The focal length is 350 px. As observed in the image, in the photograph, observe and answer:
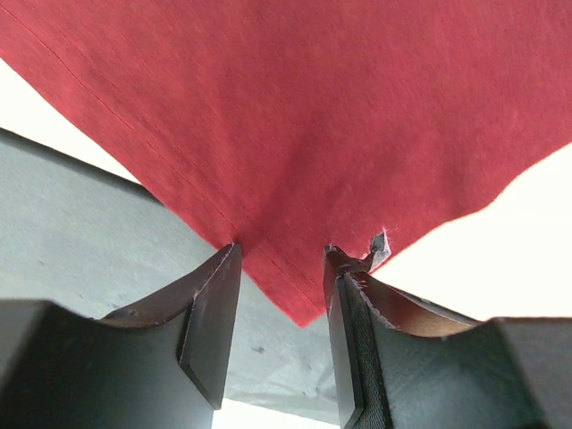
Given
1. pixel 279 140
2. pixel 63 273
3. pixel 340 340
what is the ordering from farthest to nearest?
1. pixel 63 273
2. pixel 279 140
3. pixel 340 340

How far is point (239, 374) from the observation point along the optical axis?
0.624 ft

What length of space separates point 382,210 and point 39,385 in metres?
0.13

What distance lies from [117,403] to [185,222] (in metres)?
0.10

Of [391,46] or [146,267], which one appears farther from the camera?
[146,267]

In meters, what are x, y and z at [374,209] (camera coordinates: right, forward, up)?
(0.037, 0.148, 0.002)

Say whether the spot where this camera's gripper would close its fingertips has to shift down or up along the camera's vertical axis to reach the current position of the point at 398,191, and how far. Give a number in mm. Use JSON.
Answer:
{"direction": "up", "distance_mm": 27}

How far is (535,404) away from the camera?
3.0 cm

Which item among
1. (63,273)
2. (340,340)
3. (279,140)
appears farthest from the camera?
(63,273)

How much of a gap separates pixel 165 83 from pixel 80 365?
104 millimetres

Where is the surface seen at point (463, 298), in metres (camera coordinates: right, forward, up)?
(0.089, 0.175, -0.042)

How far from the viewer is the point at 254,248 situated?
15.5cm

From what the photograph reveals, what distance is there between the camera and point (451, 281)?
6.68 inches

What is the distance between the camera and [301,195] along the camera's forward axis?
144 mm

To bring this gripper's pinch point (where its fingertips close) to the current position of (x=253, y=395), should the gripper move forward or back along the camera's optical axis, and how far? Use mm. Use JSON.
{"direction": "forward", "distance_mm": 49}

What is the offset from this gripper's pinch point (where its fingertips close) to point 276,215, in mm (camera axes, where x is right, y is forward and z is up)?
(-2, -1, 17)

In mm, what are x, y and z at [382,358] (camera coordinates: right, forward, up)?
(18, 65, -27)

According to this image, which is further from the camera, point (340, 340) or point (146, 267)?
point (146, 267)

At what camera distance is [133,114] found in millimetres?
127

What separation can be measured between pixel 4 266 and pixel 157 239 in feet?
0.23

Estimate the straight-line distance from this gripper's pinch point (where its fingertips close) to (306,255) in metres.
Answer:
0.01

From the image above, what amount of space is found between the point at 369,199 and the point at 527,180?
66 millimetres

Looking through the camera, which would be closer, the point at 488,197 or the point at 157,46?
the point at 157,46

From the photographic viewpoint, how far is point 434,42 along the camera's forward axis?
118 mm

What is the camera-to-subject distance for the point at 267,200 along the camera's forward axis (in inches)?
5.71

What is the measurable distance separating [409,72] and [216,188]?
0.08 meters

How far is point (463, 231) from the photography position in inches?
6.14
